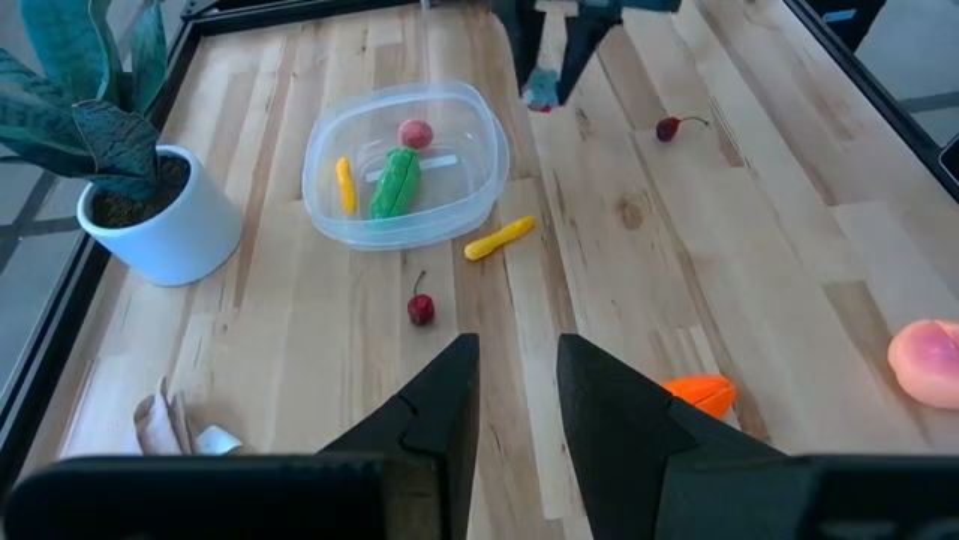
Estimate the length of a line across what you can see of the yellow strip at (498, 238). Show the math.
Real size ≈ 6.6 cm
Edges: (466, 255), (534, 221)
Size in pixels = √((534 − 466)² + (255 − 221)²) = 76 px
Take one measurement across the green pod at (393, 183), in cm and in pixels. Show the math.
Real size ≈ 3.3 cm
Edges: (379, 179), (415, 191)
Size in pixels = √((415 − 379)² + (191 − 179)²) = 38 px
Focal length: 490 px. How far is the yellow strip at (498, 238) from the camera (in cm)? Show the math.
Distance from the camera = focal length × real size ÷ size in pixels = 490 × 6.6 ÷ 76 = 42.6 cm
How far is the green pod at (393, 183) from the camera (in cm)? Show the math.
Distance from the camera = focal length × real size ÷ size in pixels = 490 × 3.3 ÷ 38 = 42.6 cm
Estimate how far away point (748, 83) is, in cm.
48.8
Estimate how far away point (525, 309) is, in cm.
37.3
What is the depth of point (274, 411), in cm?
34.8
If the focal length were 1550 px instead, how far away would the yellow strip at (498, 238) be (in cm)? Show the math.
Distance from the camera = focal length × real size ÷ size in pixels = 1550 × 6.6 ÷ 76 = 134.6 cm
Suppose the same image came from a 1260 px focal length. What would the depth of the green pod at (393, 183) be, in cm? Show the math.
Distance from the camera = focal length × real size ÷ size in pixels = 1260 × 3.3 ÷ 38 = 109.4 cm
